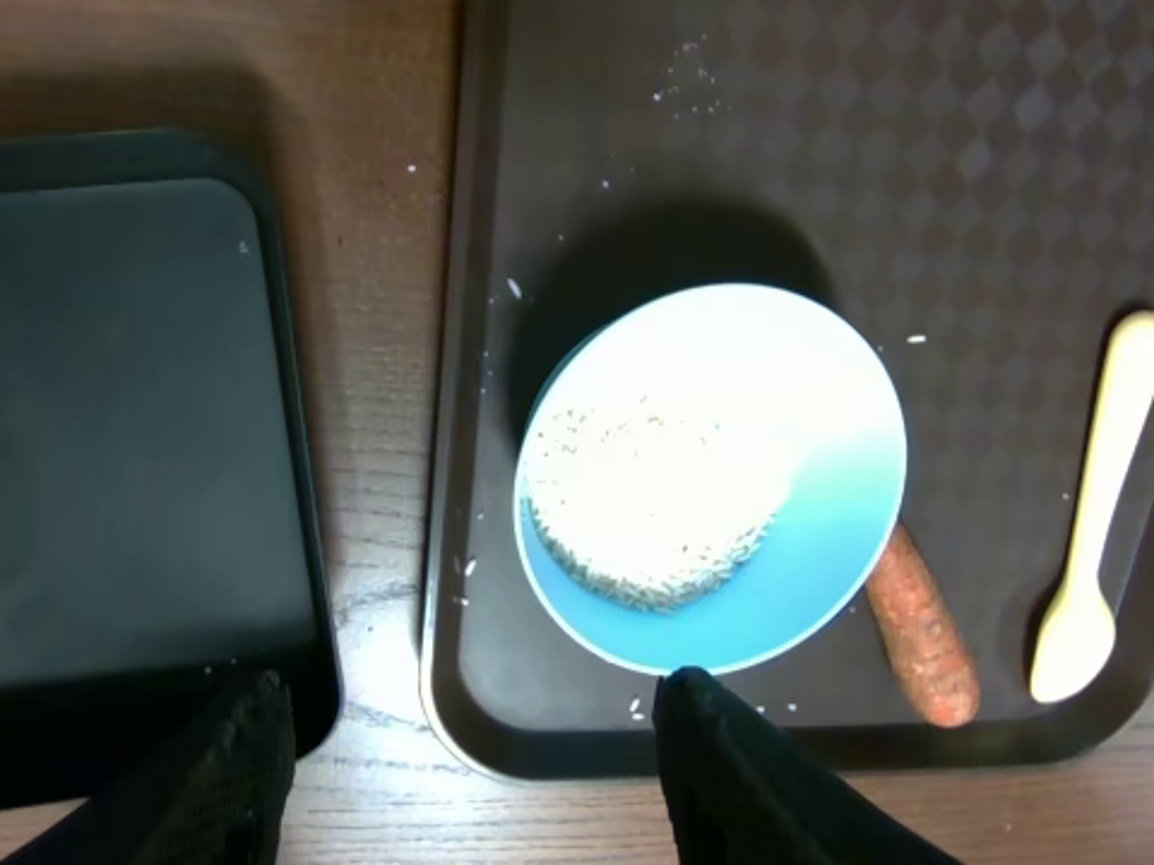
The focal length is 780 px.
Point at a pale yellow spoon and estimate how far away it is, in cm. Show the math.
Position in the image: (1078, 621)
Endpoints: (1062, 697), (1153, 314)
Apparent span = sqrt((1153 - 1062)^2 + (697 - 314)^2) = 394 px
True span ≈ 15.5 cm
Distance from the camera = focal length * true span / apparent span = 780 * 15.5 / 394 = 30.7 cm
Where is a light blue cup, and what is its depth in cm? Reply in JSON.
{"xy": [746, 347], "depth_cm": 24.7}
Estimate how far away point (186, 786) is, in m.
0.064
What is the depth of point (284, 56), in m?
0.225
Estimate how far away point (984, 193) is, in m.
0.263
